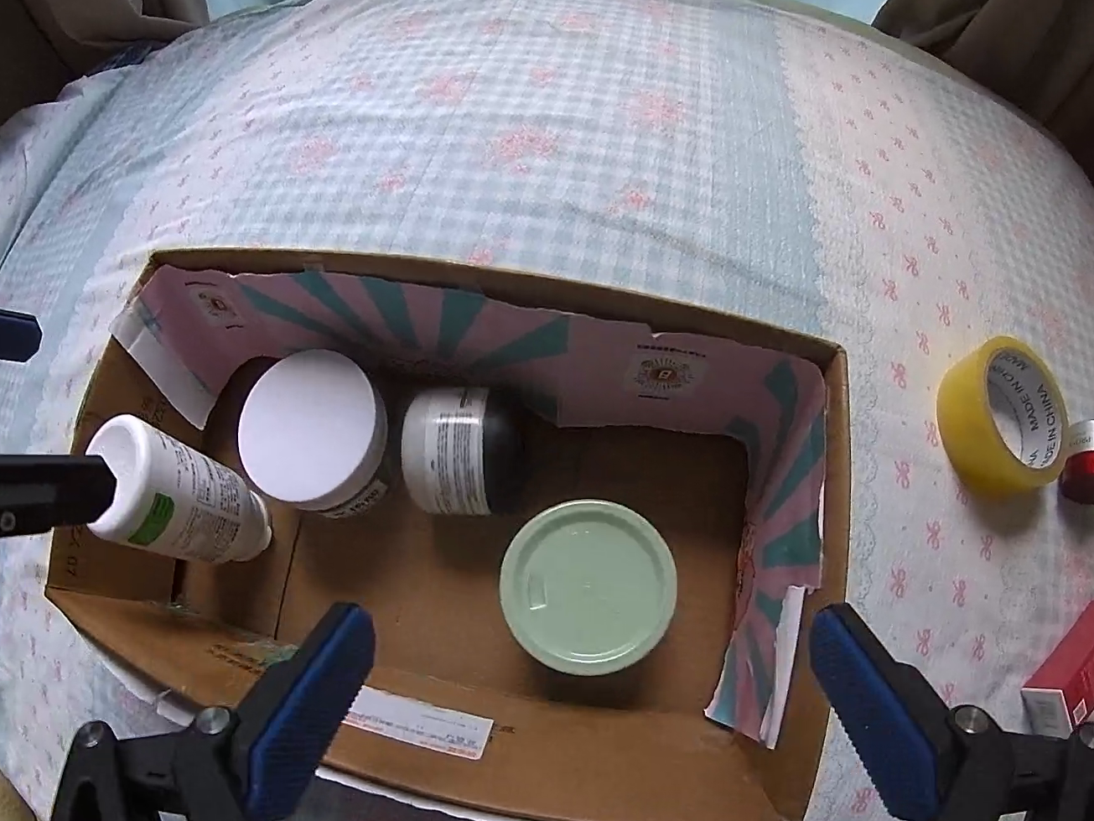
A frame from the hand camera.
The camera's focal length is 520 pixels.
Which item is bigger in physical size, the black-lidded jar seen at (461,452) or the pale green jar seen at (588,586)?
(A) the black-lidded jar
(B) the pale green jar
(B)
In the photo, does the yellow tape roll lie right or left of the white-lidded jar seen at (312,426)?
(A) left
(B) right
(B)
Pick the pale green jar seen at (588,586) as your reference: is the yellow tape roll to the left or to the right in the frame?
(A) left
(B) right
(B)
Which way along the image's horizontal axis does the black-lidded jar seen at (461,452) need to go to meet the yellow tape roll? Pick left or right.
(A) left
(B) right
(B)
